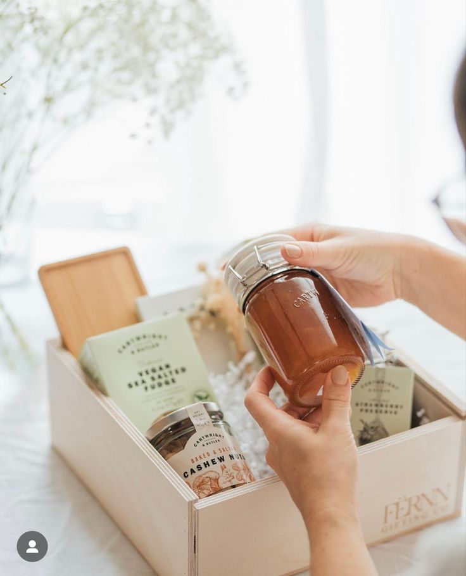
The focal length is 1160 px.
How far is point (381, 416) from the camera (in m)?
1.012
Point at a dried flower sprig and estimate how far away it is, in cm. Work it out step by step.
Position in the image: (220, 312)
Endpoints: (198, 266), (244, 355)
Apparent size = √((244 - 198)² + (355 - 266)²) = 100 px
Physical size ≈ 9.8 cm
Depth = focal length · physical size / apparent size = 1160 · 9.8 / 100 = 113.7 cm
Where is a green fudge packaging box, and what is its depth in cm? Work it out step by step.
Position in the image: (149, 368)
Endpoints: (79, 357), (208, 379)
Apparent size = √((208 - 79)² + (379 - 357)²) = 131 px
Physical size ≈ 11.6 cm
Depth = focal length · physical size / apparent size = 1160 · 11.6 / 131 = 102.7 cm
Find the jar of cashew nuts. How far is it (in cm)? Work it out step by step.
Position in the image: (201, 448)
Endpoints: (166, 416), (242, 484)
Apparent size = √((242 - 166)² + (484 - 416)²) = 102 px
Physical size ≈ 8.1 cm
Depth = focal length · physical size / apparent size = 1160 · 8.1 / 102 = 92.1 cm
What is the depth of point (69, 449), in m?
1.062
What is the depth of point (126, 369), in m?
1.013
